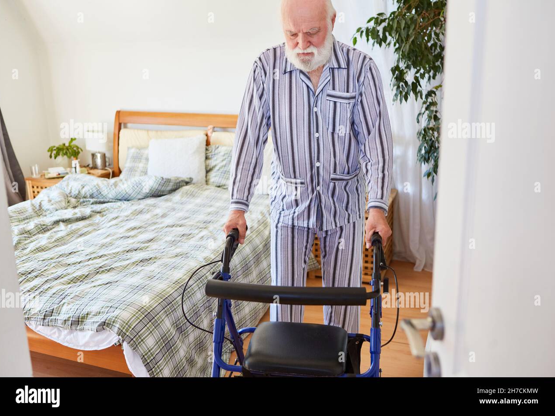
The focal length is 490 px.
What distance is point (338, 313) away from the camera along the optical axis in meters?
1.87

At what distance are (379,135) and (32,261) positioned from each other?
68.6 inches

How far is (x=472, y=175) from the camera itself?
2.59 feet

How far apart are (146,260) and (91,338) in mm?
533

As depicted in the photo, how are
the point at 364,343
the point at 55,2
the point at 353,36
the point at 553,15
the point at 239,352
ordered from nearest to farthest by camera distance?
1. the point at 553,15
2. the point at 239,352
3. the point at 364,343
4. the point at 353,36
5. the point at 55,2

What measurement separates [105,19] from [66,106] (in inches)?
36.6

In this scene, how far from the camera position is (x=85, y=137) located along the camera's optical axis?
440 cm

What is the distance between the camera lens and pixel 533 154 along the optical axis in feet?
2.29

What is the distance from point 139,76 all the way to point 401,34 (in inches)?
91.5

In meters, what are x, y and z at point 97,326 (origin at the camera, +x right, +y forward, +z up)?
(-0.69, 1.86, -0.45)

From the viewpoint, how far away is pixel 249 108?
176 cm

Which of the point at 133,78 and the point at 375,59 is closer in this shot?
the point at 375,59

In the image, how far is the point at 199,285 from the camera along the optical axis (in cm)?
221

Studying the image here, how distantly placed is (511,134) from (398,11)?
216 cm

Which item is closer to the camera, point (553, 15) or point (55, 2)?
point (553, 15)

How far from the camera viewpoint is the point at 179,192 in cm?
343

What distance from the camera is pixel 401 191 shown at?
135 inches

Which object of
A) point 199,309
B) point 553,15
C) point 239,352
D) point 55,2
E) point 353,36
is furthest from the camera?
point 55,2

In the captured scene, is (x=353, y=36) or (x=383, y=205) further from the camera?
(x=353, y=36)

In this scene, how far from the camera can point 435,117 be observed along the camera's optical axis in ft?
9.26

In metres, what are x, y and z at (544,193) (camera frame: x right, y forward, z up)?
(0.38, 0.70, 0.02)

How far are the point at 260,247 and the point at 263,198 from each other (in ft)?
2.14

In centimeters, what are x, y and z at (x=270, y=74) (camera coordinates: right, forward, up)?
(-2, 174, 47)
